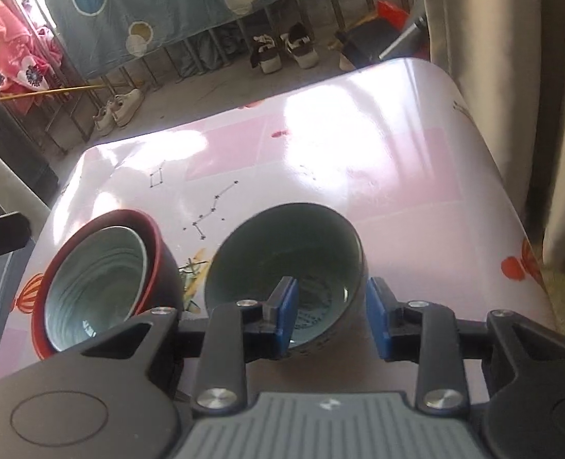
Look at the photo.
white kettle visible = False.
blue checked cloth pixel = Not in the image.
farther item, the point at x=401, y=272 vs the point at x=146, y=108 = The point at x=146, y=108.
single bowl position in the image = x=273, y=252
the point at x=302, y=397 or the point at x=100, y=260 nearer camera = The point at x=302, y=397.
